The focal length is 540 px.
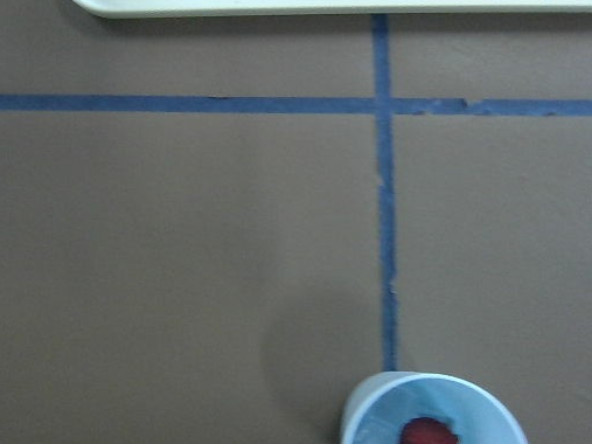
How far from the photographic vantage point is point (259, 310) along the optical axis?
1.019 ft

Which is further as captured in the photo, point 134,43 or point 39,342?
point 134,43

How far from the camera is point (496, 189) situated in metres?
0.320

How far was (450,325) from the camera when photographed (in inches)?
12.21

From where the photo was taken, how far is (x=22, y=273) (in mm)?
312

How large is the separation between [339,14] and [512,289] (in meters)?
0.191

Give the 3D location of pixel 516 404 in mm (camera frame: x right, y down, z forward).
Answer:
(123, 102, 305)

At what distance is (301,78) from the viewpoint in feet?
1.078

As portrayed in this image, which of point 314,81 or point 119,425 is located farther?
point 314,81

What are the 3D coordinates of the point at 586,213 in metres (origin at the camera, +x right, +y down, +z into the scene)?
(0.167, -0.005, 0.319)

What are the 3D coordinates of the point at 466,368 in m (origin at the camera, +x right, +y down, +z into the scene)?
(0.096, 0.083, 0.307)

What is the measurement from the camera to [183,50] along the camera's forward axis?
330mm

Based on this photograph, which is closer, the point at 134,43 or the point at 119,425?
the point at 119,425

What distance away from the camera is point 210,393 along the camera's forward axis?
0.304 meters

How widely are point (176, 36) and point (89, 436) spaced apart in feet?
0.788

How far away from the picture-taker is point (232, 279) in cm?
31.3

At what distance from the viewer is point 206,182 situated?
32.0 centimetres

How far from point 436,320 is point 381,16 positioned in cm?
18.3

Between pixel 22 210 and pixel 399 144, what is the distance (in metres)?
0.226

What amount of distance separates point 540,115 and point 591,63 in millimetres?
44

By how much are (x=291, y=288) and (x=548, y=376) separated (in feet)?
0.500
